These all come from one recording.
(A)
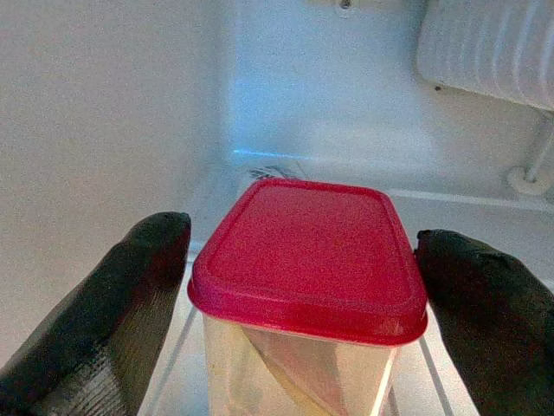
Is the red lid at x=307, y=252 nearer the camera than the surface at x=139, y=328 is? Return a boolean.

false

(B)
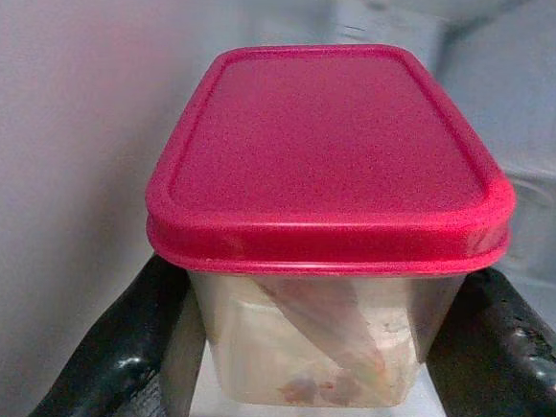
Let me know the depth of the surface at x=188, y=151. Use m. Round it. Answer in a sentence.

I'd estimate 0.07 m.

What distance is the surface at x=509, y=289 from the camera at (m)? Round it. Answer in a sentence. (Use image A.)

The surface at x=509, y=289 sits about 0.07 m away.

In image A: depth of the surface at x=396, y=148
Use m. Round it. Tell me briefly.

Somewhere near 0.28 m.

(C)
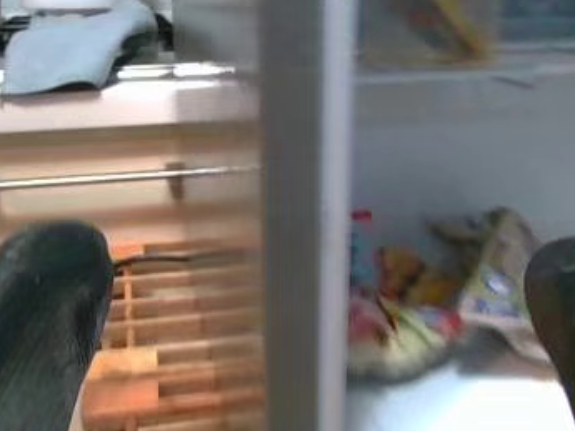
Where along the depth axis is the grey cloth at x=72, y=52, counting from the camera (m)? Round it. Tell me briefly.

0.65 m, roughly.

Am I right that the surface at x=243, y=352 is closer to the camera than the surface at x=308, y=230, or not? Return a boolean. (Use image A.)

true

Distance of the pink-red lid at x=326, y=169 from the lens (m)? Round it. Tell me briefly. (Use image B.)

Around 0.07 m.

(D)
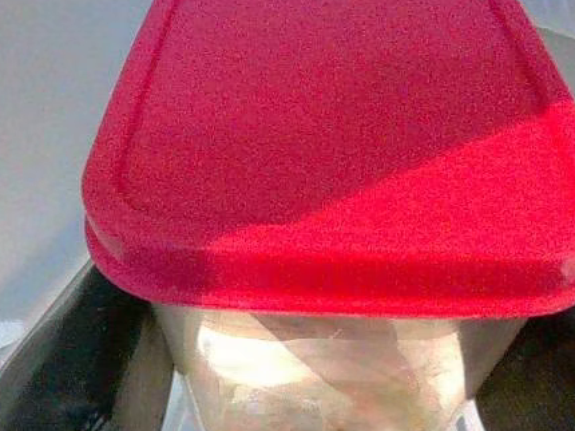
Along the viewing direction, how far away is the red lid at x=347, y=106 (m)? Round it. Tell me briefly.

Around 0.07 m.

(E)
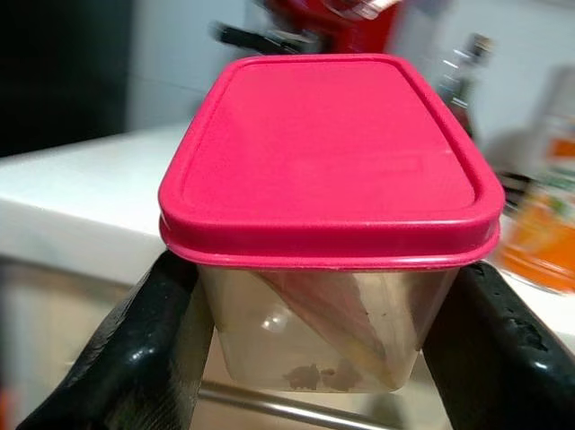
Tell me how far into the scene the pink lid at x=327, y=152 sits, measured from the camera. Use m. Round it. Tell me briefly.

Maybe 0.08 m.

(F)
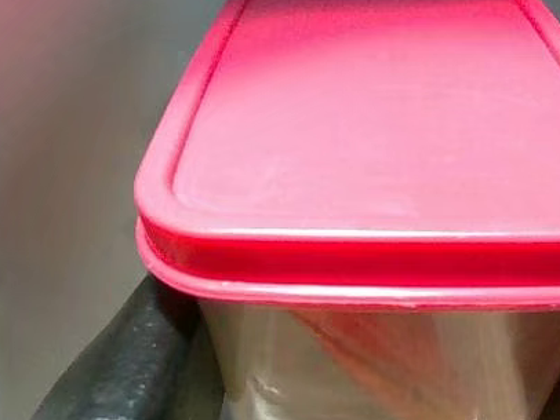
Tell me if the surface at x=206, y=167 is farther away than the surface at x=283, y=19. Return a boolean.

false

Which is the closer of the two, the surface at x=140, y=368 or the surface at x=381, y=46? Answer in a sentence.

The surface at x=140, y=368 is the nearer one.

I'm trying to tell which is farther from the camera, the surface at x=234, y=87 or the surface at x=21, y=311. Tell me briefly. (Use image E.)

The surface at x=21, y=311, I'd say.

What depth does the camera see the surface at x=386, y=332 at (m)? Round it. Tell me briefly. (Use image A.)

About 0.08 m.

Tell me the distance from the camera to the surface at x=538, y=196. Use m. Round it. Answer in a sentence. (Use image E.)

It's about 0.23 m away.

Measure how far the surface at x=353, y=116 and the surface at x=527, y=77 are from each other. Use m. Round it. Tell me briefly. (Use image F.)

Roughly 0.03 m in a straight line.

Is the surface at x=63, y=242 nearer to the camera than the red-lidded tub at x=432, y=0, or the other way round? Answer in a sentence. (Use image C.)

The surface at x=63, y=242 is closest.

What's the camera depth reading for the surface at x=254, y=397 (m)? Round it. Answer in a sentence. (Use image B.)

It's roughly 0.09 m from the lens.

